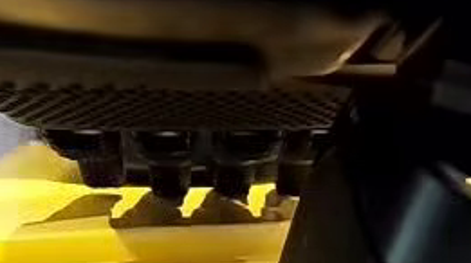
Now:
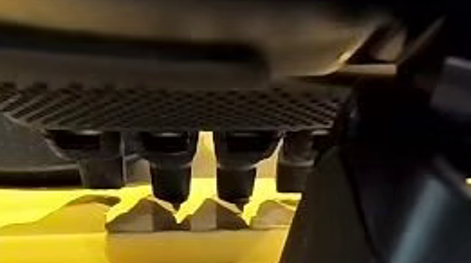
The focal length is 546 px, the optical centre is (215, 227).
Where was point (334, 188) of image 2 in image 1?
on the gripper
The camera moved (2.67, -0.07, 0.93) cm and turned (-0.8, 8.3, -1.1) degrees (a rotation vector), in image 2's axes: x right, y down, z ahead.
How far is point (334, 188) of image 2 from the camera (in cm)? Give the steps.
Same point in image 1: it moves with the camera, so can't triangulate
Estimated depth ≈ 6.7 cm
